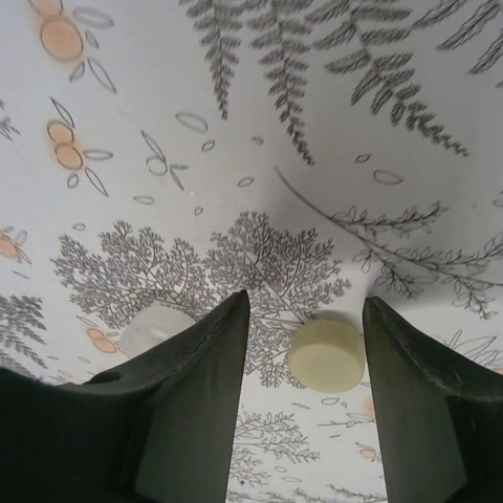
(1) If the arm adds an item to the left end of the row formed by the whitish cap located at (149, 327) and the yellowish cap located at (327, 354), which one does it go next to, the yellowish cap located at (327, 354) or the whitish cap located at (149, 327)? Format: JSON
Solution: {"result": "the whitish cap"}
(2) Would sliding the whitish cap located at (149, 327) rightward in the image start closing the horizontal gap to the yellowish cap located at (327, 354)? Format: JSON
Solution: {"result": "yes"}
